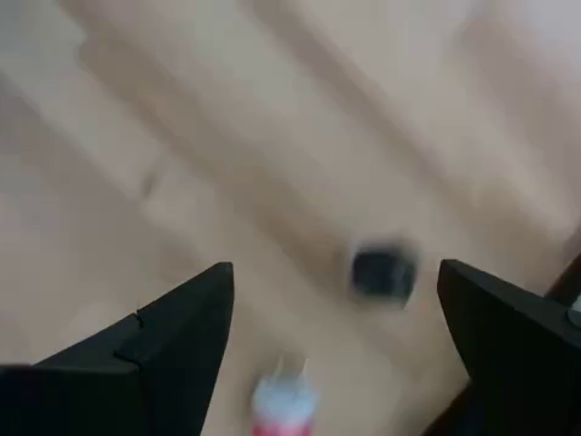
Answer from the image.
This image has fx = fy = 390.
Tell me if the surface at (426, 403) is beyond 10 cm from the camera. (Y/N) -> Y
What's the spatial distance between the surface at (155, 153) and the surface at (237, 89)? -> Roughly 5.4 cm
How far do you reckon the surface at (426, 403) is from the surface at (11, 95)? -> Roughly 27.2 cm
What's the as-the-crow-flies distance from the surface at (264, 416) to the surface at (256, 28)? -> Roughly 19.6 cm
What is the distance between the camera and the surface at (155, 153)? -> Roughly 20.5 cm
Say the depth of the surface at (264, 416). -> Roughly 19.0 cm
